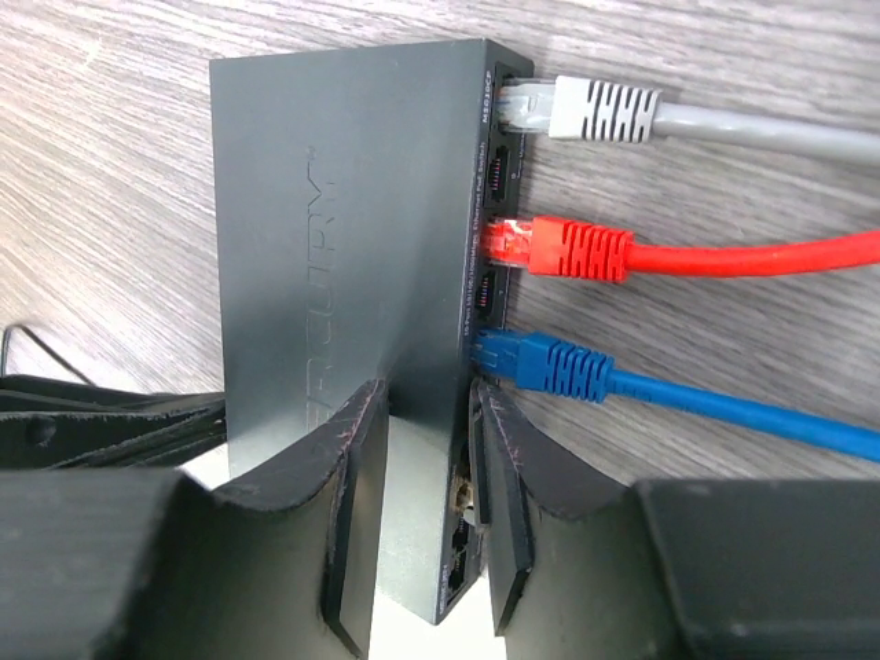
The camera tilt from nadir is 37°.
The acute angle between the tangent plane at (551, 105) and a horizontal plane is 10°.
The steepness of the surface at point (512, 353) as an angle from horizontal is 7°.
